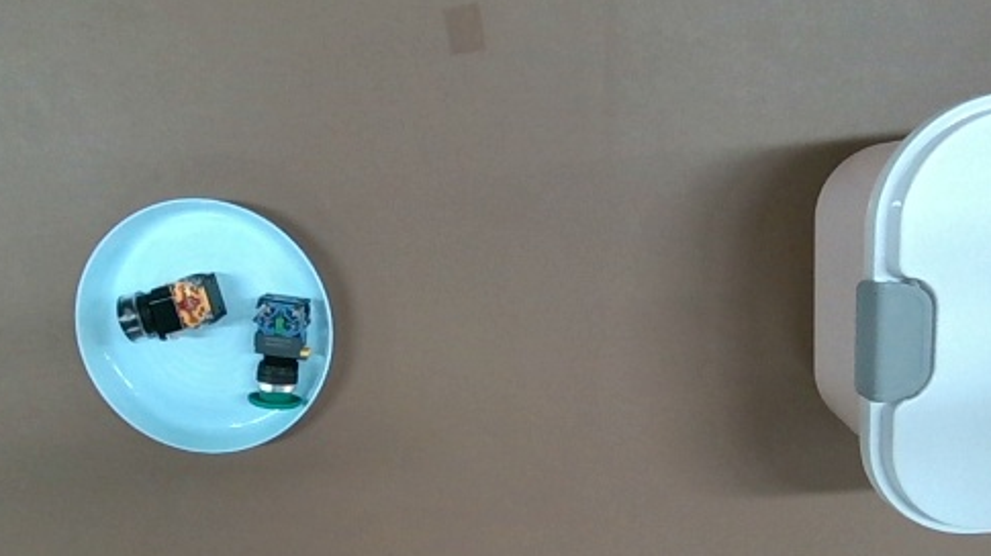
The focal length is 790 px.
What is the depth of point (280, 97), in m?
0.539
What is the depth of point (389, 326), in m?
0.574
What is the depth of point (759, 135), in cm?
53.4
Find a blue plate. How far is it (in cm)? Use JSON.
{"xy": [125, 371], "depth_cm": 58.3}
